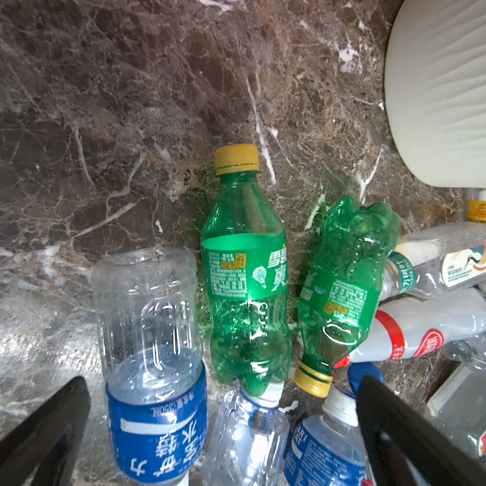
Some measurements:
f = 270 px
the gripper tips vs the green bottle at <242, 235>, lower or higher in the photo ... Lower.
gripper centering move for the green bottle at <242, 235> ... 16 mm right / 9 mm up.
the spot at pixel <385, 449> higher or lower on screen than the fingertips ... Lower.
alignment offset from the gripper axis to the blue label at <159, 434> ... 33 mm left / 72 mm down.
